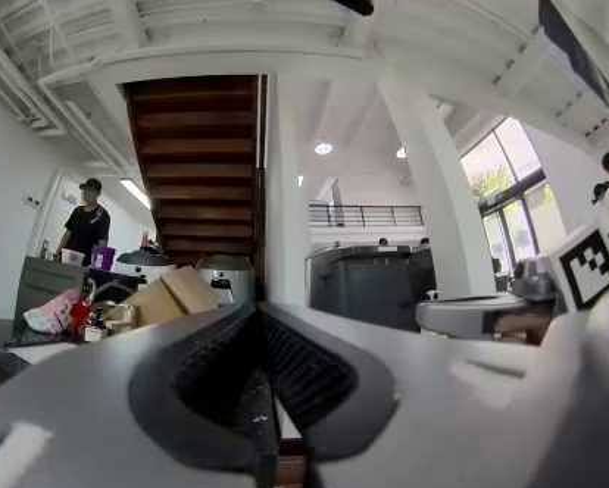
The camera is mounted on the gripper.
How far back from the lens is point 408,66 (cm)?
Roughly 139.2 cm
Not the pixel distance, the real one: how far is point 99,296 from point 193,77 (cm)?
Roughly 186.4 cm
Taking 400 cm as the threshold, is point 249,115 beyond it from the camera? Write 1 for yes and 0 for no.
0
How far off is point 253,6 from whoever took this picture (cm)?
Roughly 95.4 cm
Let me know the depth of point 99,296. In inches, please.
Roughly 32.4 in
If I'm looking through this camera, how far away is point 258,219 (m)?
Roughly 2.472 m
